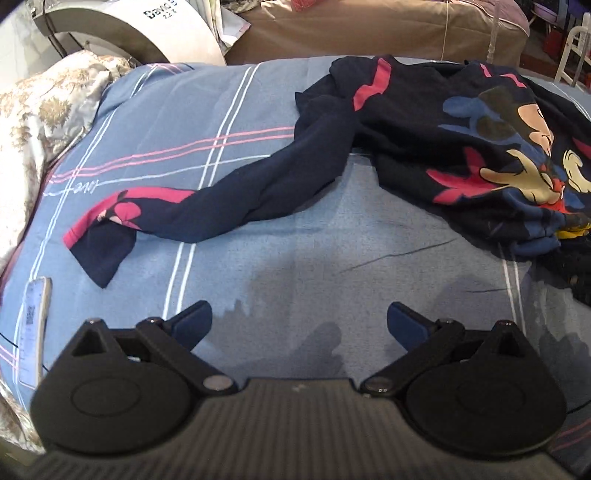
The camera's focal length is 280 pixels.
[request] farther from camera: pixel <390, 372> or pixel <443, 307>?
[reply] pixel <443, 307>
[request] Next: pixel <309, 55> or pixel <373, 29>, which is closer to the camera?
[reply] pixel <373, 29>
[request] How much further from the lens than pixel <452, 339> is pixel <475, 292> in m?
[reply] 0.102
[request] Estimate how far pixel <443, 307> lies from pixel <375, 71> in the physical scene. [m]
[reply] 0.301
